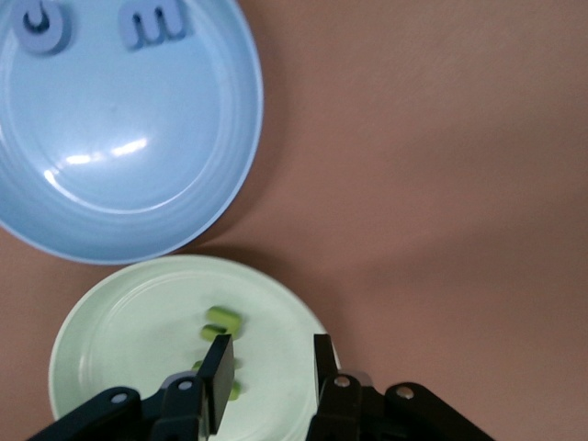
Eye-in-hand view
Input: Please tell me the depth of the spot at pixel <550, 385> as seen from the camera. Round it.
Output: Close to 26 centimeters.
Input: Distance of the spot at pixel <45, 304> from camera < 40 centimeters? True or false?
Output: True.
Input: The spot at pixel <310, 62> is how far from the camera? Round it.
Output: I'd estimate 23 centimeters.
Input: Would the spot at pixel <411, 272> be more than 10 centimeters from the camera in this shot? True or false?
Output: True.
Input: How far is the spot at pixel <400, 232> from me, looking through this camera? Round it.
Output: Roughly 24 centimeters.
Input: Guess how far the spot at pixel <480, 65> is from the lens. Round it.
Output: About 22 centimeters.
